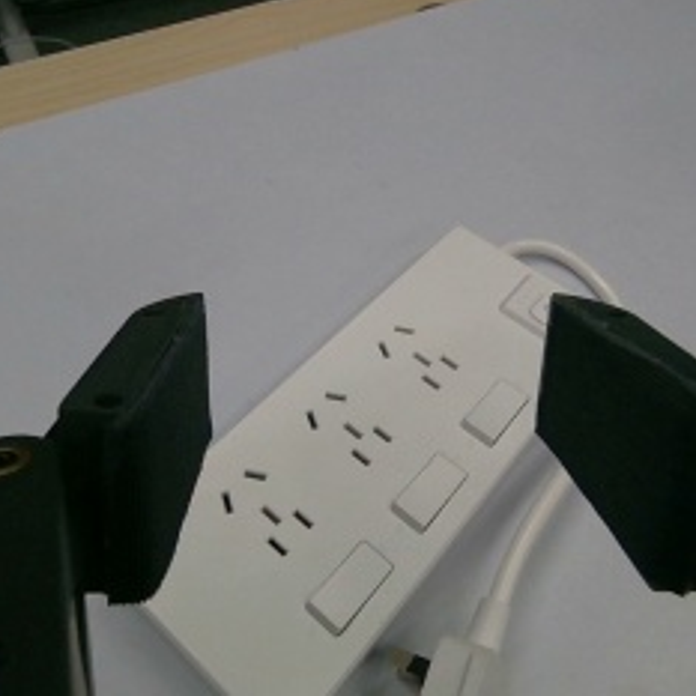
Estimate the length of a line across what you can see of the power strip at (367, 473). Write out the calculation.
True span ~ 8.5 cm
Edges: (268, 397), (452, 540)
Apparent span = sqrt((452 - 268)**2 + (540 - 397)**2) = 233 px
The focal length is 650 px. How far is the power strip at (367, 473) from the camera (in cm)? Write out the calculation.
Depth = focal length * true span / apparent span = 650 * 8.5 / 233 = 23.7 cm
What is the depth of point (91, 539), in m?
0.07
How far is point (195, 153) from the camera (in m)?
0.36
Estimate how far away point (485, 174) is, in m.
0.37
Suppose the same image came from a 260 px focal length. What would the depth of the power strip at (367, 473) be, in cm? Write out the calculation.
Depth = focal length * true span / apparent span = 260 * 8.5 / 233 = 9.5 cm
